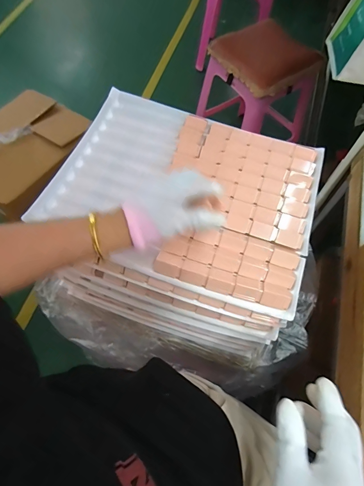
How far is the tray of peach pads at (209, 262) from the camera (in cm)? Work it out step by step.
Endpoints: (22, 215), (298, 295)
Real size ≈ 45.4 cm
Apparent size = sqrt((298 - 22)^2 + (295 - 215)^2) = 287 px
Focal length ≈ 310 px
Distance = focal length * real size / apparent size = 310 * 45.4 / 287 = 49.0 cm
